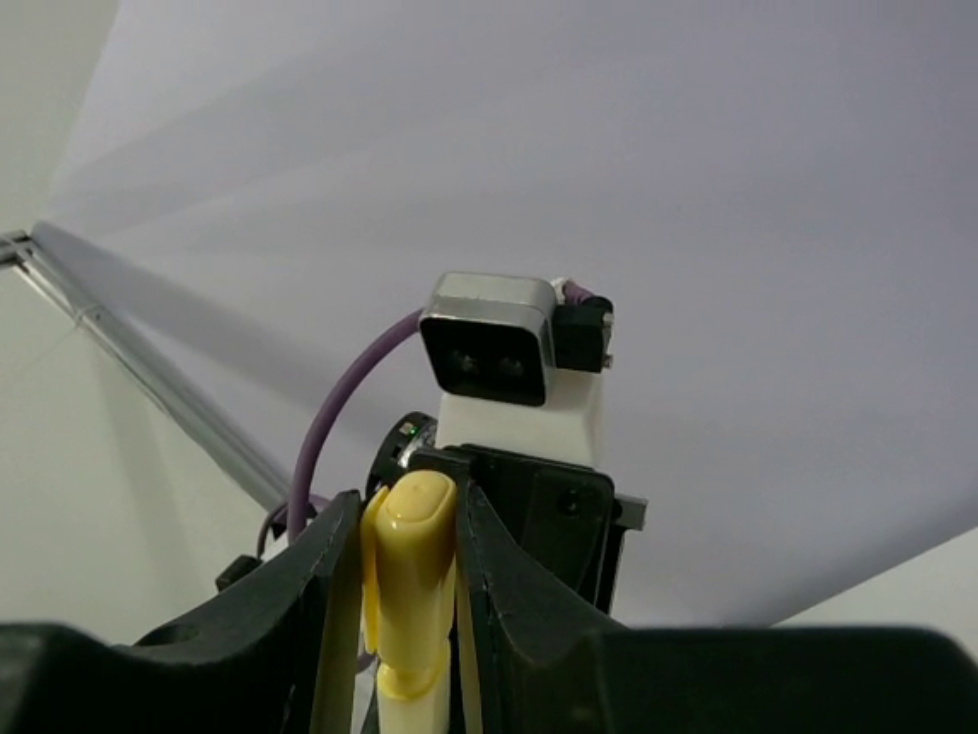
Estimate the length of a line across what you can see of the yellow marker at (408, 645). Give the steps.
Actual span ≈ 1.7 cm
Endpoints: (368, 644), (448, 646)
Span in the image = √((448 - 368)² + (646 - 644)²) = 80 px
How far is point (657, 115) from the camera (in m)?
0.534
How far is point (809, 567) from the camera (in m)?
0.651
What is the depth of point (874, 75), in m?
0.469
